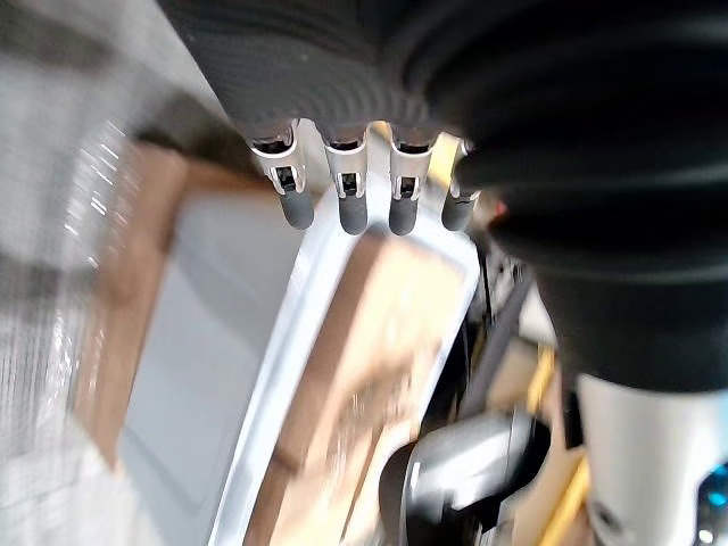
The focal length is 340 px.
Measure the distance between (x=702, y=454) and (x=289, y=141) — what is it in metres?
0.148

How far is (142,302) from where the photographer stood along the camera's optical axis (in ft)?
1.455

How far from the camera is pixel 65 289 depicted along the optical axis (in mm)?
520

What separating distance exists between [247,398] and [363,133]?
0.250 m

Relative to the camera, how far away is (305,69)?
6.7cm

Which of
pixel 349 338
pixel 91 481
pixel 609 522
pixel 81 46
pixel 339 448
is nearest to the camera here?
pixel 609 522

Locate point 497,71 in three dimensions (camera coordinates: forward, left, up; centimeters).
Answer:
(4.8, -1.7, 3.0)

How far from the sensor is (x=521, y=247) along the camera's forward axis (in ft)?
0.206

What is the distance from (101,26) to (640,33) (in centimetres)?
65.7

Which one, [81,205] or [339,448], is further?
[81,205]

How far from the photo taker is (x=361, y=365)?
0.344m

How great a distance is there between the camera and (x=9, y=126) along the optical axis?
16.40 inches

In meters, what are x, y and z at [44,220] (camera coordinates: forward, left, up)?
(0.475, 0.458, 0.088)

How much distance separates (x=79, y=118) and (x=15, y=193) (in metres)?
0.129

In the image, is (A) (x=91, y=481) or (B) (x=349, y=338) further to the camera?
(A) (x=91, y=481)

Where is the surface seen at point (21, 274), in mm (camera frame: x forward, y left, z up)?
(473, 491, 12)

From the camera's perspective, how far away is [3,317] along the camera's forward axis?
0.472 metres

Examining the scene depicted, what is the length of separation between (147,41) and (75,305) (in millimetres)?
407

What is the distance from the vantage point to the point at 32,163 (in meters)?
0.445

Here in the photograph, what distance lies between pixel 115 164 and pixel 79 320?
24.3cm

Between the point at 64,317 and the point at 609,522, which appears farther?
the point at 64,317

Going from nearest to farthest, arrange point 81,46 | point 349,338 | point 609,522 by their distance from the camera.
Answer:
point 609,522 → point 349,338 → point 81,46

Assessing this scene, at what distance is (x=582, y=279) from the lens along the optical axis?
0.181 ft
